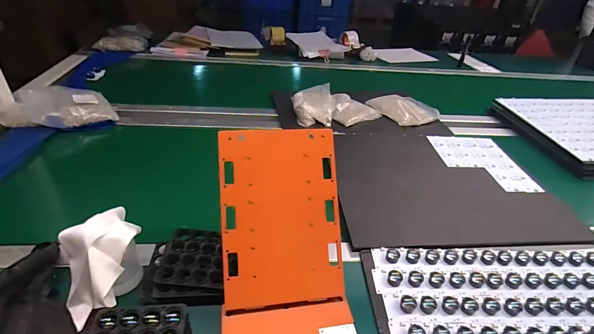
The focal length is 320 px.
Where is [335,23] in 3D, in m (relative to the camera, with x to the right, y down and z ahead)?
(0.304, -1.126, 2.549)

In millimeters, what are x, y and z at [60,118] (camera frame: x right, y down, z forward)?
(-568, -116, 780)

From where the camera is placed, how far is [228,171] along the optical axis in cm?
43.2

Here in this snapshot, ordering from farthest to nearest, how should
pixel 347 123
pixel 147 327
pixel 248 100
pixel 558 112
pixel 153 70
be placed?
1. pixel 248 100
2. pixel 153 70
3. pixel 558 112
4. pixel 347 123
5. pixel 147 327

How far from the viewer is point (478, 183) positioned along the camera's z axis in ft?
2.400

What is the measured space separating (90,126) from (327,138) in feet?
2.189

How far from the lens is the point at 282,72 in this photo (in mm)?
1317

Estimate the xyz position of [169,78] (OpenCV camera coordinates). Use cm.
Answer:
(-48.5, -33.8, 123.7)

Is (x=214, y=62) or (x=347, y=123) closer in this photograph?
(x=347, y=123)

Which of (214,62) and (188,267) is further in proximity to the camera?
(214,62)

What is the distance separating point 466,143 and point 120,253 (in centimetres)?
82.0

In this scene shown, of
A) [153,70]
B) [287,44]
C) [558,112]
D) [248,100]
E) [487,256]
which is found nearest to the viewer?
[487,256]

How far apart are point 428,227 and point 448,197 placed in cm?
10.5

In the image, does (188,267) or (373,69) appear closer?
(188,267)

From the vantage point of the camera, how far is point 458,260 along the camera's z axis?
552mm

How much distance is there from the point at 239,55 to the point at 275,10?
1.272m

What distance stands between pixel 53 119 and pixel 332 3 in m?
2.120

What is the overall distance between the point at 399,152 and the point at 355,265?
14.43 inches

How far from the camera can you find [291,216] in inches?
17.40

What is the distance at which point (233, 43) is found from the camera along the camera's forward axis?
1.366 meters

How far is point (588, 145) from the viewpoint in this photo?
84.8cm

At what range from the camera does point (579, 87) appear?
64.41 inches

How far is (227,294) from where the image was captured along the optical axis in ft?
1.359
